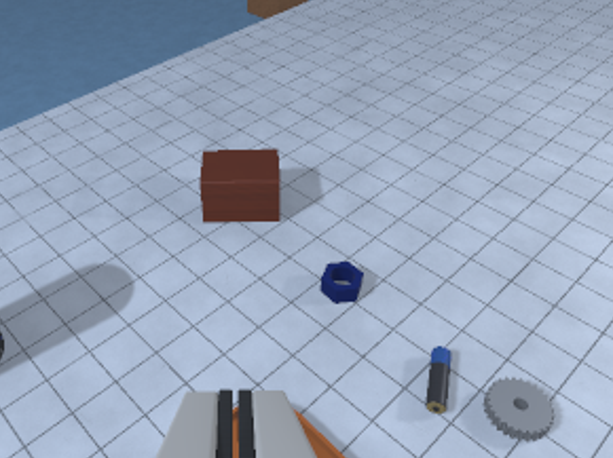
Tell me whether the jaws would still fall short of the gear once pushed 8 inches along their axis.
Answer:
Yes.
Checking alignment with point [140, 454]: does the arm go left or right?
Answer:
Left.
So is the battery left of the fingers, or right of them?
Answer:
Right.
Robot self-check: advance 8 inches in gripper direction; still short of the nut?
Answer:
Yes.
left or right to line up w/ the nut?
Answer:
Right.
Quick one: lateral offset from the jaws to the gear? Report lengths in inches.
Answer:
7.9 inches to the right.
